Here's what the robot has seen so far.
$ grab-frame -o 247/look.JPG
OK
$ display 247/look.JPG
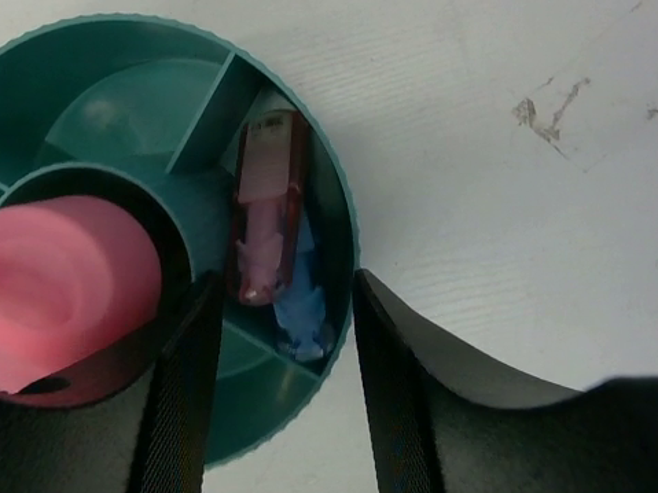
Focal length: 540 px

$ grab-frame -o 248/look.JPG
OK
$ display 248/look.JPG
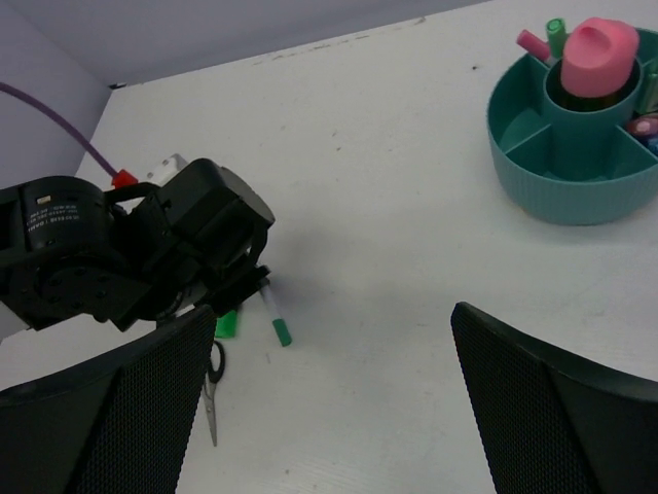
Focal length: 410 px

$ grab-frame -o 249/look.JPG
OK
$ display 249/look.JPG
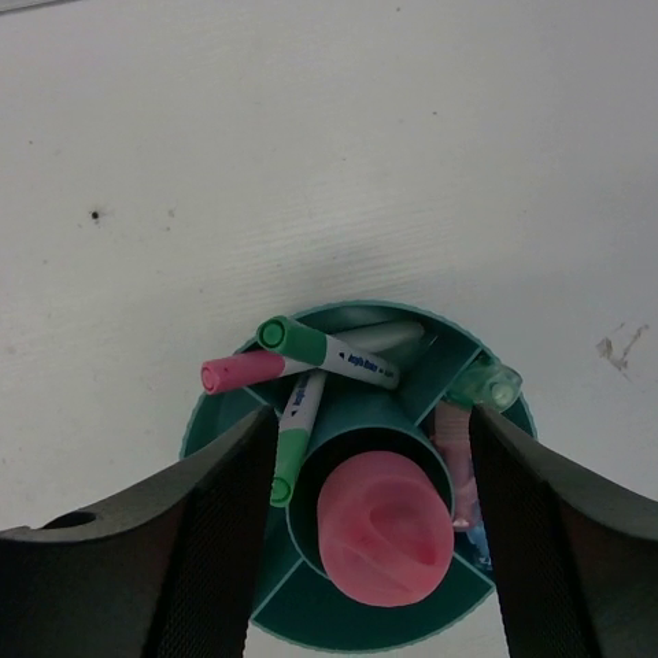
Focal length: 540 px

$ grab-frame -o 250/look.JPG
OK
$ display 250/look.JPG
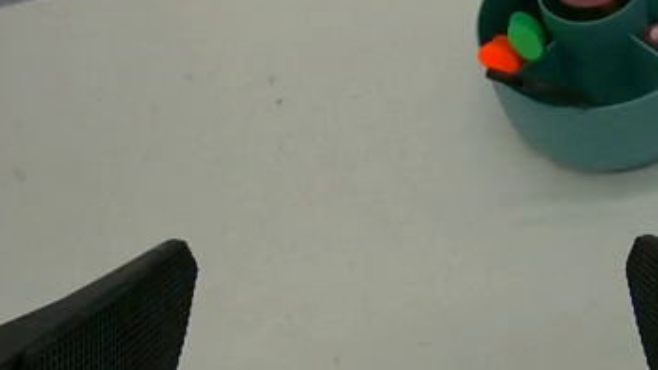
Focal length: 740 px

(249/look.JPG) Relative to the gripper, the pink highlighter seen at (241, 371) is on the left.
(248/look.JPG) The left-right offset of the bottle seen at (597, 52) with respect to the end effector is 169 mm to the right.
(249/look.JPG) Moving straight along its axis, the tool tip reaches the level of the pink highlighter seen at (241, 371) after 36 mm.
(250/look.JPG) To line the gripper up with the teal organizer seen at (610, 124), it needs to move 112 mm to the right.
